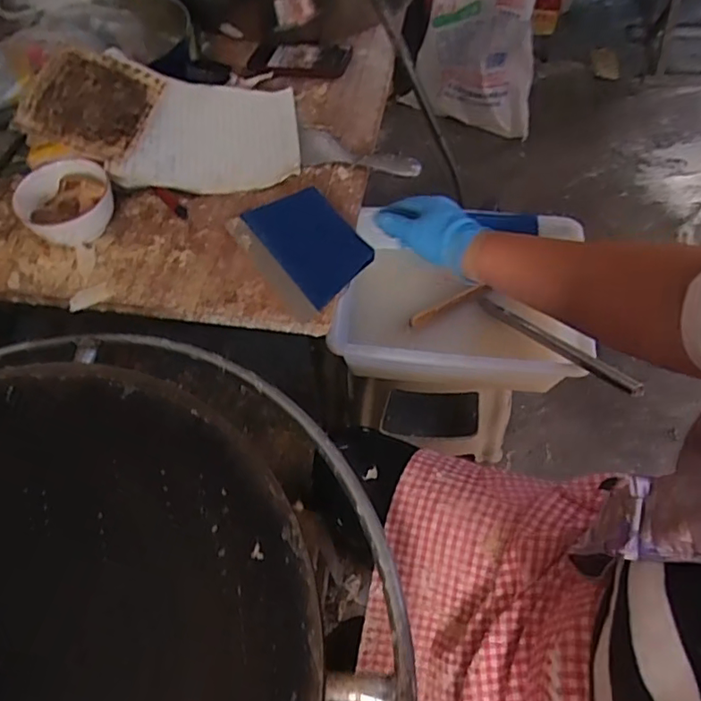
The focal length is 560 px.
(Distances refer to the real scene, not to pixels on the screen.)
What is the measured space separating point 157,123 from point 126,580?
61.2 cm

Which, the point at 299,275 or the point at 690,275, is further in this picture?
the point at 299,275

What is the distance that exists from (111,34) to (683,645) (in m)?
1.03

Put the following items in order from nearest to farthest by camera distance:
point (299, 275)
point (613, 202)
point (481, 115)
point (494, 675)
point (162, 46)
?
point (494, 675) < point (299, 275) < point (162, 46) < point (613, 202) < point (481, 115)

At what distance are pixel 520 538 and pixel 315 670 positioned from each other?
0.695 ft

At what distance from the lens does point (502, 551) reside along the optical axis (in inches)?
20.21

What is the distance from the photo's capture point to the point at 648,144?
151.4cm

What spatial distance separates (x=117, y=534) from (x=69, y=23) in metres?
0.81

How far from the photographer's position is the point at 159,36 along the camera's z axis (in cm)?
104.7

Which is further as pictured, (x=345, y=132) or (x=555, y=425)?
(x=555, y=425)

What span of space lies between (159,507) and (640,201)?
1.39m

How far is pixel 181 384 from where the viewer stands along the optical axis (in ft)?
3.73

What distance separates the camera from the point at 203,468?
1.679ft

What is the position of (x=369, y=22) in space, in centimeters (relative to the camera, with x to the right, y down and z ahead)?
(3.0, -54.5, 97.4)

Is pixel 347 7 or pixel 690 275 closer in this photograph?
pixel 690 275

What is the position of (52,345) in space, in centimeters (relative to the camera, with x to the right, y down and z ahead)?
(-36.1, -0.5, 66.4)

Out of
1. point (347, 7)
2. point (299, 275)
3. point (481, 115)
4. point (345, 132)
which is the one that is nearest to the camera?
point (299, 275)

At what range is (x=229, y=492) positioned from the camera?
0.50m

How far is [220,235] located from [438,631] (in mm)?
523

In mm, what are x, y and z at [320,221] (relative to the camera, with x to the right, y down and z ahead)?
(-38, -159, 707)

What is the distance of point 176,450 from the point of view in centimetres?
52.4

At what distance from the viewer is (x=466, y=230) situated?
569mm

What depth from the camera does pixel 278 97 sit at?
872 millimetres
